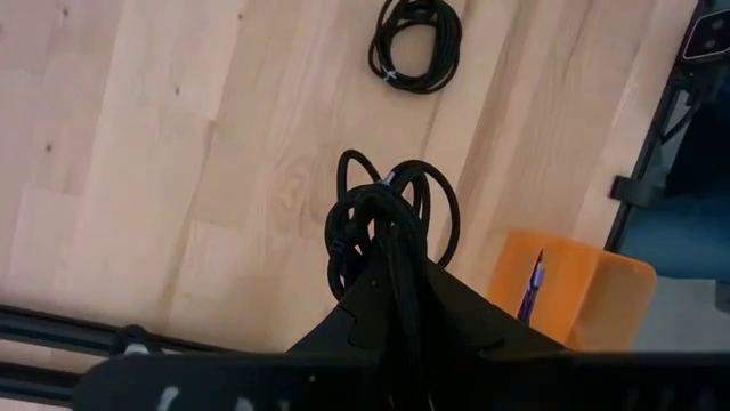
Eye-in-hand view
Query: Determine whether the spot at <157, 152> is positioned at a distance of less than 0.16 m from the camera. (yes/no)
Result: no
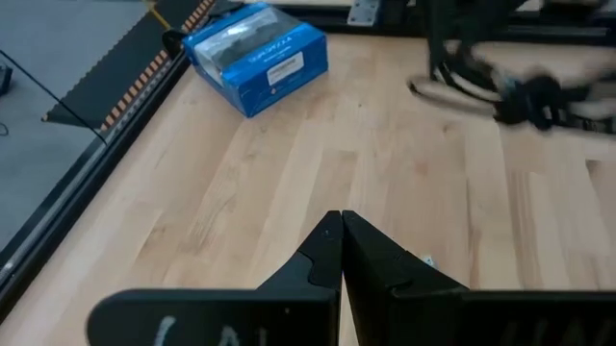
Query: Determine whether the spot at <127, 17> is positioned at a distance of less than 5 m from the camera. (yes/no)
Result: yes
